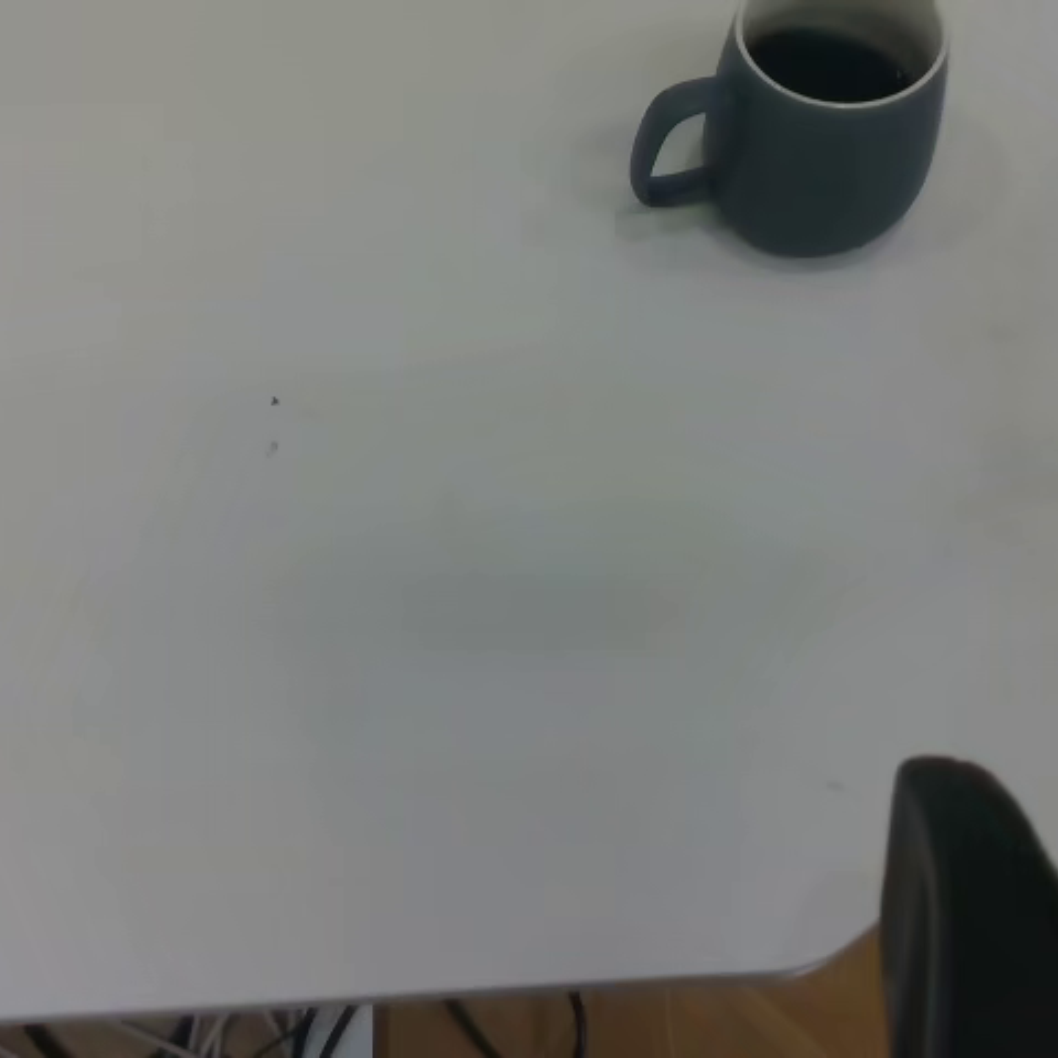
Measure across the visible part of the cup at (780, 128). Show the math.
Real span ≈ 11.7 cm
Opposite edges: (638, 128), (937, 128)
Span in pixels = 937 − 638 = 299 px
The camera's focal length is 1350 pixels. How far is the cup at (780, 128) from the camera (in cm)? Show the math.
Depth = focal length × real span / span in pixels = 1350 × 11.7 / 299 = 52.8 cm
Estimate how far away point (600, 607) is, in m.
0.501
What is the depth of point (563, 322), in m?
0.557
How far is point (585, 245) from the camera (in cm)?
57.5
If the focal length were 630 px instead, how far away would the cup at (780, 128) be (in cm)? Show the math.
Depth = focal length × real span / span in pixels = 630 × 11.7 / 299 = 24.7 cm
